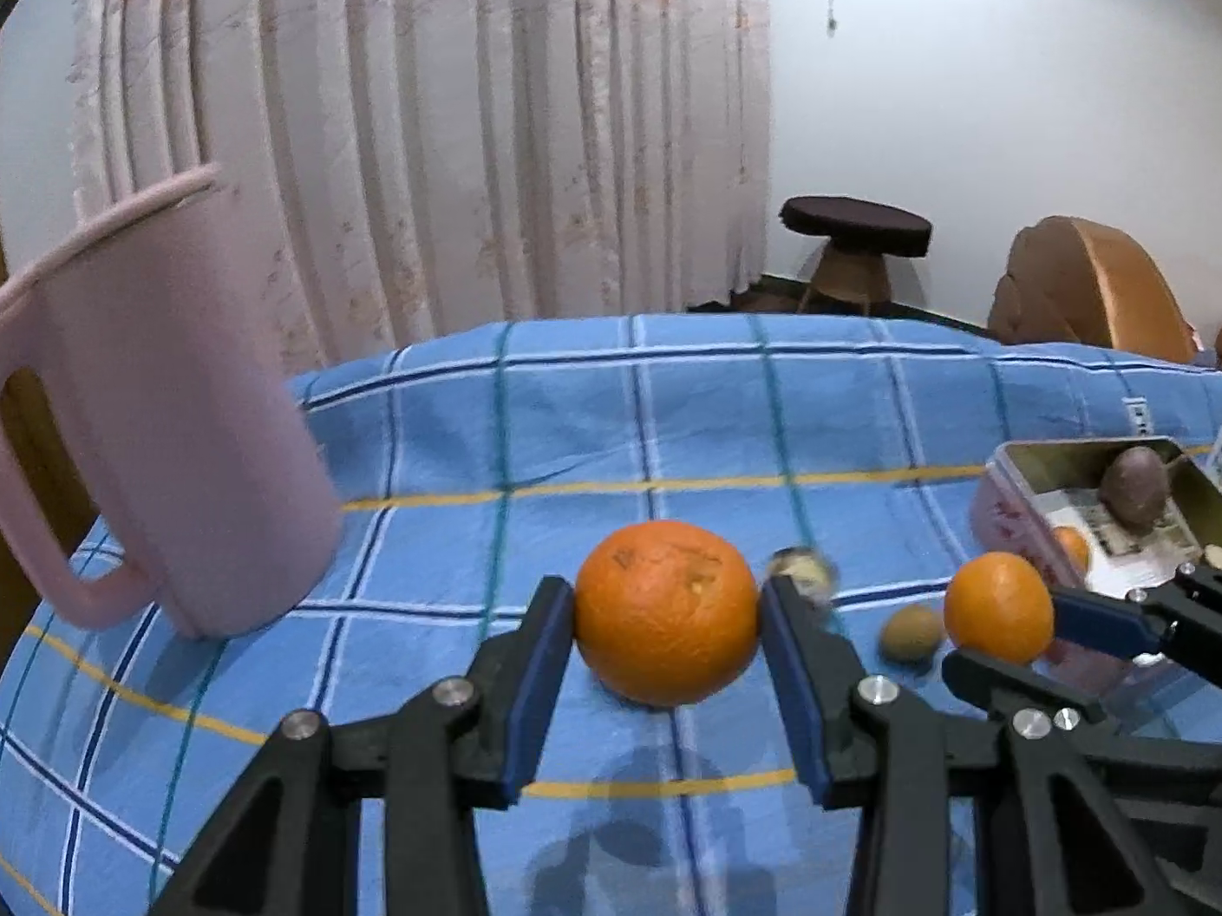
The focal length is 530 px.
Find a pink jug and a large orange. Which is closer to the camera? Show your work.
Pink jug: pixel (250, 499), depth: about 18.9 cm
Large orange: pixel (664, 597), depth: about 10.9 cm
Comparison: 10.9 < 18.9
Closer to the camera: large orange
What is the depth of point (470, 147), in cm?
88.3
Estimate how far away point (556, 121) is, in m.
1.02
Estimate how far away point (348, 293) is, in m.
0.76
